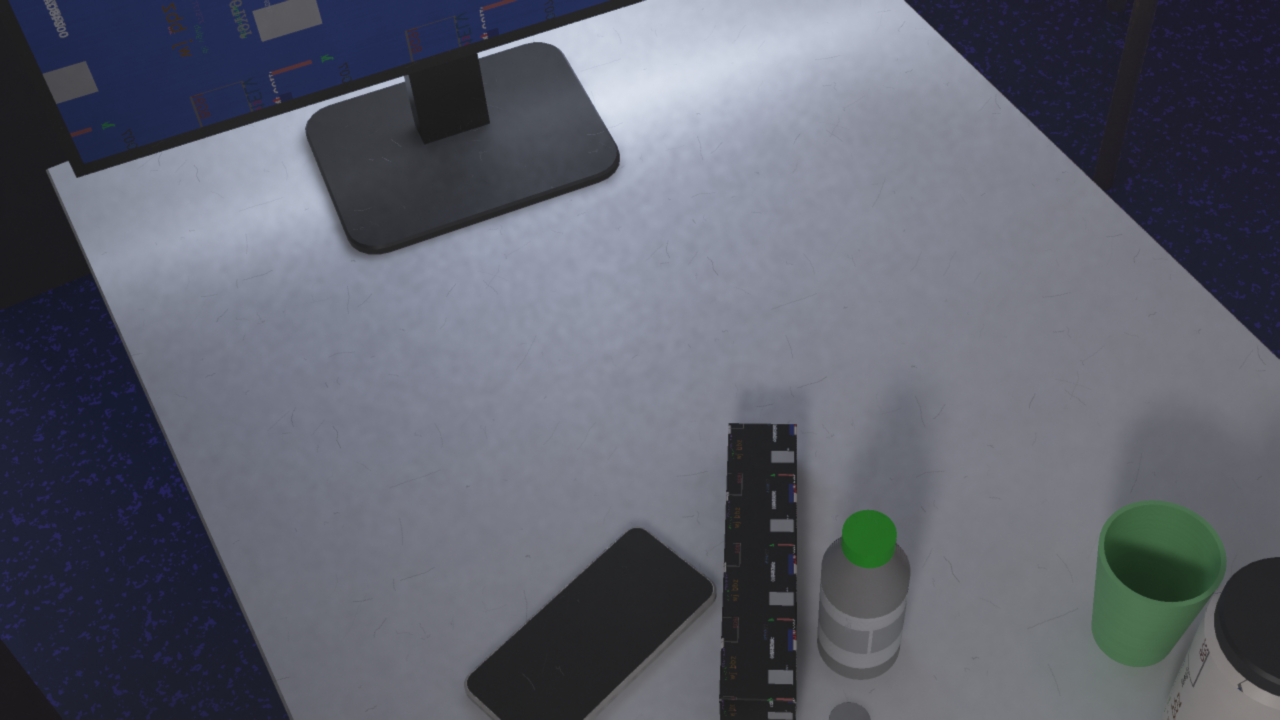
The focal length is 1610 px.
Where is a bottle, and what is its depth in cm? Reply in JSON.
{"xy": [863, 597], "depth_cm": 89.6}
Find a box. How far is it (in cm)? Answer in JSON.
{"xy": [760, 575], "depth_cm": 97.0}
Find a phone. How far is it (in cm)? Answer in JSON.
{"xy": [593, 634], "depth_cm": 98.8}
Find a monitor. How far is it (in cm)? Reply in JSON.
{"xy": [321, 51], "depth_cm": 114.6}
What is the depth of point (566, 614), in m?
0.997
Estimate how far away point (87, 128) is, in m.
1.117
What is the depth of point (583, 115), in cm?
127.1
